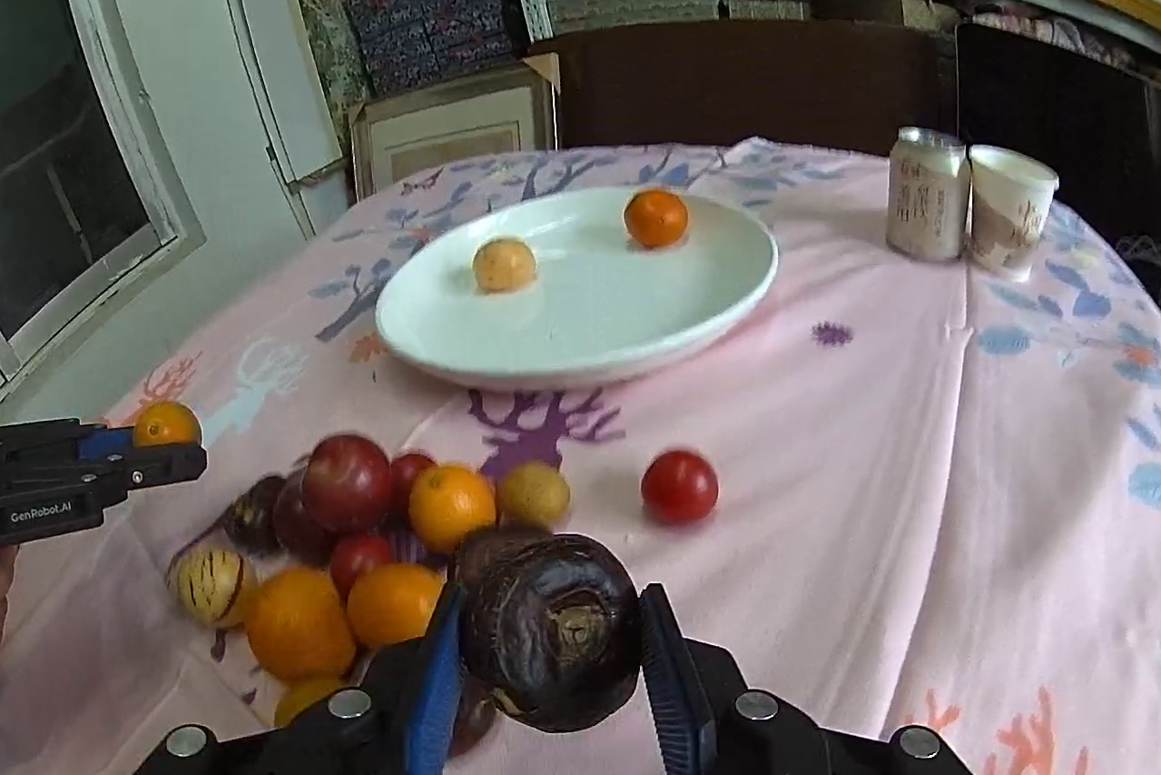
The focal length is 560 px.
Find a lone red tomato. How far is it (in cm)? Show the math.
Location: (680, 485)
Edge pixels: (640, 488), (719, 488)
Span in pixels = 719 - 640 = 79 px
True span ≈ 3.1 cm
Distance from the camera = focal length × true span / span in pixels = 560 × 3.1 / 79 = 22.0 cm
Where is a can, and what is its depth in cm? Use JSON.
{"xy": [927, 203], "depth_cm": 29.7}
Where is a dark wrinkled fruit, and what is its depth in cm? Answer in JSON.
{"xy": [553, 630], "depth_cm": 10.4}
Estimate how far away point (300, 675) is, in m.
0.174
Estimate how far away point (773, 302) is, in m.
0.318
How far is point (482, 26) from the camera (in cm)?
110.3
